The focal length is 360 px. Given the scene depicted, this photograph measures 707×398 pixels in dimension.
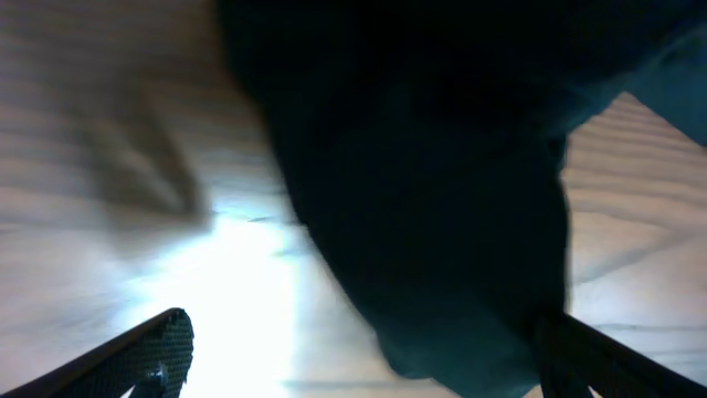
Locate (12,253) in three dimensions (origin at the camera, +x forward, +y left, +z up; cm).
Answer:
(10.8, 10.4, -1.6)

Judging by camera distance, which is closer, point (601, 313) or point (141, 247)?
point (141, 247)

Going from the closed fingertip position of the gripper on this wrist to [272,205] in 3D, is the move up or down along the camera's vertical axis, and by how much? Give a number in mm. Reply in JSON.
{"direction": "up", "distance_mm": 32}

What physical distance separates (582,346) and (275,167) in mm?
98

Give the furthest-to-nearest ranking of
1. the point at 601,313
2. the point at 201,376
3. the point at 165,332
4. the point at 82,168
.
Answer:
1. the point at 601,313
2. the point at 201,376
3. the point at 82,168
4. the point at 165,332

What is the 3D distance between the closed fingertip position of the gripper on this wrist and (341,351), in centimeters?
6.8

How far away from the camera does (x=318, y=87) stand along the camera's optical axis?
11.2cm

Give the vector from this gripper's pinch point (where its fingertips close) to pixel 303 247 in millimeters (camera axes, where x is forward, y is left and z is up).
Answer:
(39, 19, 16)

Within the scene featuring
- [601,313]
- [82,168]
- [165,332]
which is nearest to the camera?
[165,332]

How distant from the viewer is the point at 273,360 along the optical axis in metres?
0.147

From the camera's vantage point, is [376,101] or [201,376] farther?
[201,376]

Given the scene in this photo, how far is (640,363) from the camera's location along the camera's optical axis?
0.063 metres

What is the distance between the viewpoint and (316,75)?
0.112 m

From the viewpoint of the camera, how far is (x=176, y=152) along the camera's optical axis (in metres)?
0.112

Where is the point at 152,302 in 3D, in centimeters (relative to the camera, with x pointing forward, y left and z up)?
(12.5, 7.1, -3.6)

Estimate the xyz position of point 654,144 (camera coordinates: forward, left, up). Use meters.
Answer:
(0.172, -0.144, 0.027)

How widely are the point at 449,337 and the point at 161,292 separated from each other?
97mm

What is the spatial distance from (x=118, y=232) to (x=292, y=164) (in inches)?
2.36

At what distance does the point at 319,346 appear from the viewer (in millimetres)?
151

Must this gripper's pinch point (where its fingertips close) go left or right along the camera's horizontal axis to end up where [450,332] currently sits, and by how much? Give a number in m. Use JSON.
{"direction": "right", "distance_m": 0.028}

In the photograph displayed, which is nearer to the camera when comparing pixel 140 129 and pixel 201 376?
pixel 140 129

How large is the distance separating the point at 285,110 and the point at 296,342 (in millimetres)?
93

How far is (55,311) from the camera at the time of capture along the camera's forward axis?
0.116 metres

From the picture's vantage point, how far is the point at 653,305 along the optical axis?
213 mm

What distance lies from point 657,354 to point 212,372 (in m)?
0.270

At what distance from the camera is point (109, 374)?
66 millimetres
